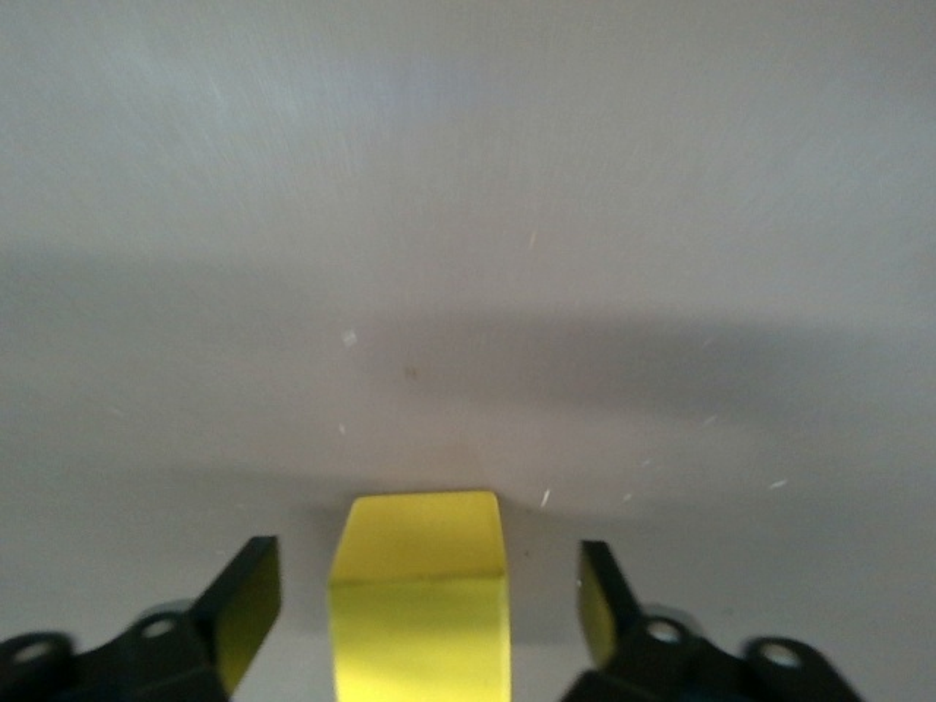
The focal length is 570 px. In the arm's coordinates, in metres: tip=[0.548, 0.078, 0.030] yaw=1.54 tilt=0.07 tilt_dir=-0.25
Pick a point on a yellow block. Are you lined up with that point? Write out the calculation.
Yellow block: at (421, 593)
Where the gripper would land: (434, 559)
Error right in the image: about -0.002 m
Error up in the image: about 0.003 m
Image right, in the arm's axes = (cos(yaw), sin(yaw)) = (cos(1.54), sin(1.54)) = (0.031, 1.000)
Image up, in the arm's axes = (-sin(yaw), cos(yaw)) = (-1.000, 0.031)
Move = error right * image right + error up * image up = -0.002 * (0.031, 1.000) + 0.003 * (-1.000, 0.031) = (-0.003, -0.002) m
Target = tip + move = (0.548, 0.078) + (-0.003, -0.002) = (0.545, 0.076) m
Length of the move = sqrt((-0.003)^2 + (-0.002)^2) = 0.004 m
Lined up (within 0.02 m)? 0.004 < 0.02, so yes
